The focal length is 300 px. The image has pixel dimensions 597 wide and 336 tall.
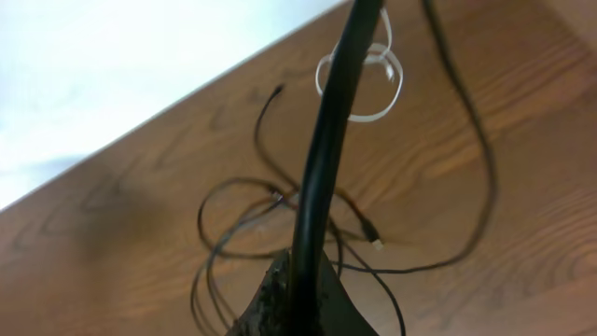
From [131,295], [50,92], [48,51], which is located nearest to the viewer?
[48,51]

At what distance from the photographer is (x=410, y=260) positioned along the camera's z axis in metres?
0.420

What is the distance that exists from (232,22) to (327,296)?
0.518 m

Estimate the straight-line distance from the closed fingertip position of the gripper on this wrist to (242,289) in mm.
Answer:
429

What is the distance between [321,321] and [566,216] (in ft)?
1.534

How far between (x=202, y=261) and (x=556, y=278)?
50.1cm

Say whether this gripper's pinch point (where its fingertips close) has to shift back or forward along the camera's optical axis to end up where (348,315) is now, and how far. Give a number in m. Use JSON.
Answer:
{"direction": "back", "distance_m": 0.035}

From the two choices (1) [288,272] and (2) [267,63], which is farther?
(2) [267,63]

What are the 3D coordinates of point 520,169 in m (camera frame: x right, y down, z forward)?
(0.304, 0.004, 0.406)

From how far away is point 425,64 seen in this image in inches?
18.89

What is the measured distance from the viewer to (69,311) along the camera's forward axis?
0.575 m

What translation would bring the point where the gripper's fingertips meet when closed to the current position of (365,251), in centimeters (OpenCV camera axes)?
(10.2, 8.9, 34.6)

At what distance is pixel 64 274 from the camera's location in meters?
0.600

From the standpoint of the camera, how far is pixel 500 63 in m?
0.446

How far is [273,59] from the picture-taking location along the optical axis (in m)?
0.571

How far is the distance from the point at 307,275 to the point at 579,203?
0.468 metres

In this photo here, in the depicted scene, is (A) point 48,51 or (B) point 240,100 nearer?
(A) point 48,51

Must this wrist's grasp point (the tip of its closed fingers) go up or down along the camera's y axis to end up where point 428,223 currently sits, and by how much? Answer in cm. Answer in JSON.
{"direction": "down", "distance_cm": 4.5}

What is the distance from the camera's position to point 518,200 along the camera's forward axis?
1.306 ft

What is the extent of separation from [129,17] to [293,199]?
0.356m

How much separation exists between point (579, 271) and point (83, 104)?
2.511 feet

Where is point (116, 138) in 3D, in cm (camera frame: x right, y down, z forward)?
(-37.9, -5.9, 63.5)

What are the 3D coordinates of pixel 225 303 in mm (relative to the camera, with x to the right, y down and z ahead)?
(-114, 221, 487)

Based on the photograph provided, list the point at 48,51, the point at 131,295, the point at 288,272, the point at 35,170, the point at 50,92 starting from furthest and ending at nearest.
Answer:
the point at 35,170, the point at 131,295, the point at 50,92, the point at 48,51, the point at 288,272

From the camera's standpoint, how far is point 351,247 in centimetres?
44.9

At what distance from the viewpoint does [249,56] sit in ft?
1.908

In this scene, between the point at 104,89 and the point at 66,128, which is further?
the point at 66,128
